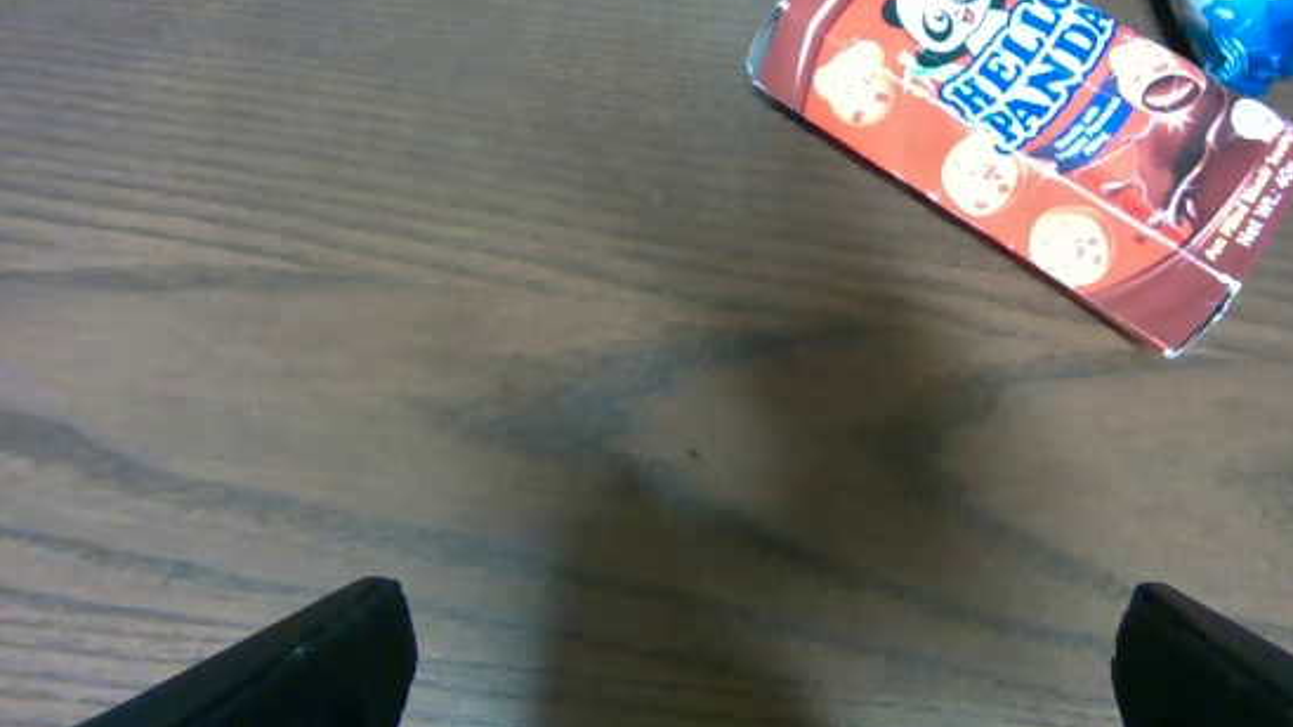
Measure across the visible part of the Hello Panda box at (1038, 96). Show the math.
Actual size ≈ 6.7 cm
Opposite edges: (962, 221), (1093, 8)
Size in the image = √((1093 − 962)² + (221 − 8)²) = 250 px
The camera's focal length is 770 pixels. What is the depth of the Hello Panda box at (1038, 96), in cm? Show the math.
Distance from the camera = focal length × actual size ÷ size in the image = 770 × 6.7 ÷ 250 = 20.6 cm
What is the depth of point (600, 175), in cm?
23.2
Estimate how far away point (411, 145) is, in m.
0.233
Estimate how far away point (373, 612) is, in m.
0.089
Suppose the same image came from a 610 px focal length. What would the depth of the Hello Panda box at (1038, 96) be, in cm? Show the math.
Distance from the camera = focal length × actual size ÷ size in the image = 610 × 6.7 ÷ 250 = 16.3 cm
